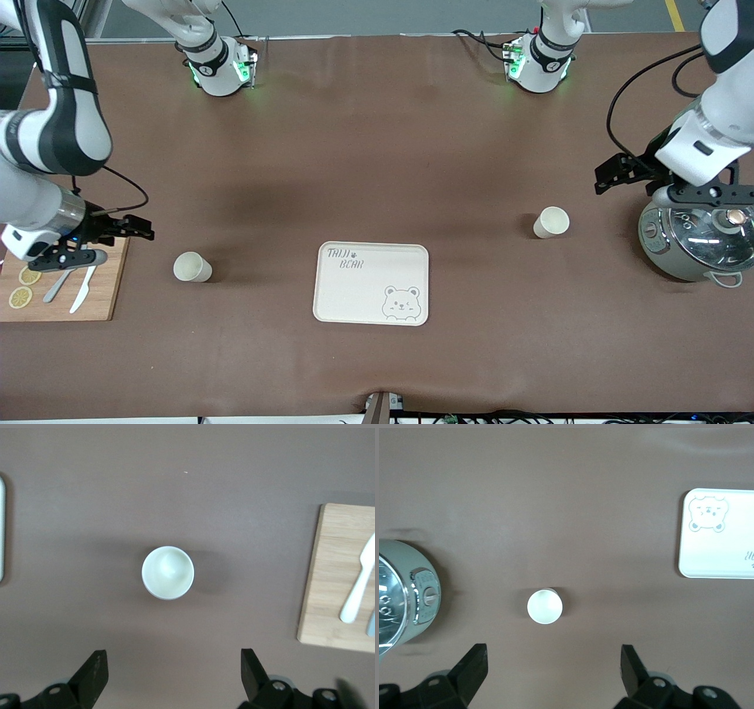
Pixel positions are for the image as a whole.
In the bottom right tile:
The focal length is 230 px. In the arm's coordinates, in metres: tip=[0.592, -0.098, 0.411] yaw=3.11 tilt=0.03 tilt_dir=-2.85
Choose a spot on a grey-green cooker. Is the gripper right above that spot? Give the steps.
Grey-green cooker: at (402, 592)
Where the gripper would land: (559, 583)
Error right in the image ≈ -0.301 m
Error up in the image ≈ 0.005 m, ignoring height (the point only appears below the landing spot because of the viewpoint)
Image right, in the arm's axes = (cos(yaw), sin(yaw)) = (cos(3.11), sin(3.11)) = (-1.000, 0.032)
Image up, in the arm's axes = (-sin(yaw), cos(yaw)) = (-0.032, -1.000)
Move = error right · image right + error up · image up = -0.301 · (-1.000, 0.032) + 0.005 · (-0.032, -1.000) = (0.301, -0.015) m
New position = tip + move = (0.592, -0.098) + (0.301, -0.015) = (0.893, -0.113) m
Length of the move = √(0.301² + (-0.015)²) = 0.301 m
Lined up (within 0.02 m)? 0.301 ≥ 0.02, so no
